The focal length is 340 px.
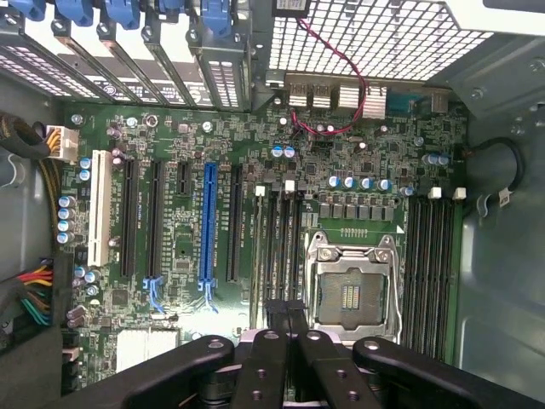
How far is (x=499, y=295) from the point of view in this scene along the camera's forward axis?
0.236 m

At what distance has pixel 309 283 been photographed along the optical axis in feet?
0.877

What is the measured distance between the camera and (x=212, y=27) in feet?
0.480

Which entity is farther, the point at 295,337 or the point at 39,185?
the point at 39,185

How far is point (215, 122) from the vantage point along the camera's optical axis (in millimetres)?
264

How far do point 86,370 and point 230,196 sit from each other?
178mm

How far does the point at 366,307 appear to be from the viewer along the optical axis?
27.0cm

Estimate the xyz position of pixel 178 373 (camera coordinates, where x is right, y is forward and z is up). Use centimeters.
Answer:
(-2.4, 8.5, -4.2)

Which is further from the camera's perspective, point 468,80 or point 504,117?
point 504,117

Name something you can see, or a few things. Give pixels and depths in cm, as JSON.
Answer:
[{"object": "socket", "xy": [348, 290], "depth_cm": 26.9}]

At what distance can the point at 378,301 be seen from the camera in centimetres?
27.1

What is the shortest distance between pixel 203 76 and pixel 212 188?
3.48 inches

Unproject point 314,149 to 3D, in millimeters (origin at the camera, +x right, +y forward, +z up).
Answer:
(34, 268, 47)

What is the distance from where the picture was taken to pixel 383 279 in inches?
10.65

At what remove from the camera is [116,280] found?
26.1 centimetres

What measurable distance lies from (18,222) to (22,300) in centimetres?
5.2

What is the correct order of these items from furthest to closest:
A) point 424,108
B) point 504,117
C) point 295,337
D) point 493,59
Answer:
point 424,108 → point 504,117 → point 493,59 → point 295,337

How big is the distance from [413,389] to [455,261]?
0.219 m
